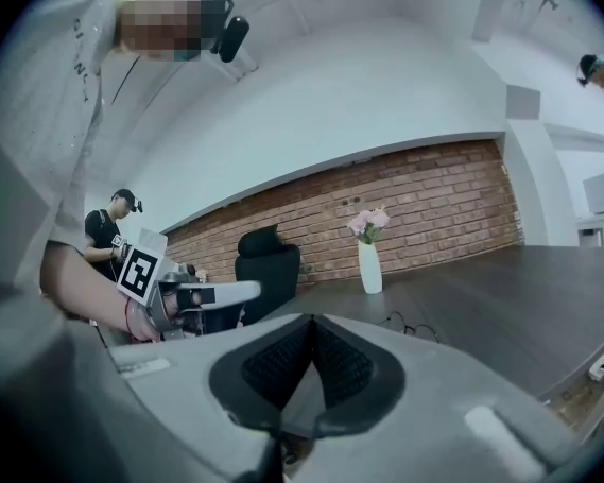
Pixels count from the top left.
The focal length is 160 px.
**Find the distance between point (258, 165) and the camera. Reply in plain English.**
From where the picture was taken, point (258, 165) is about 1025 millimetres away.

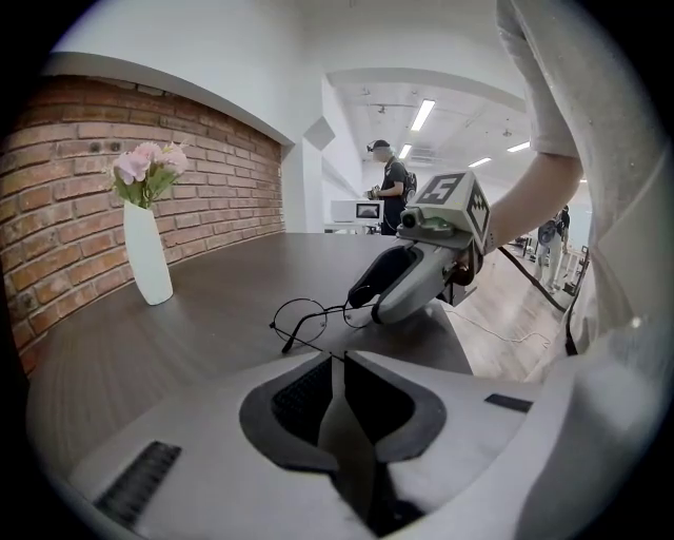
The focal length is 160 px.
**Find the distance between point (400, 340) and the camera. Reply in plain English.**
From where the picture was taken, point (400, 340) is about 163 millimetres away.

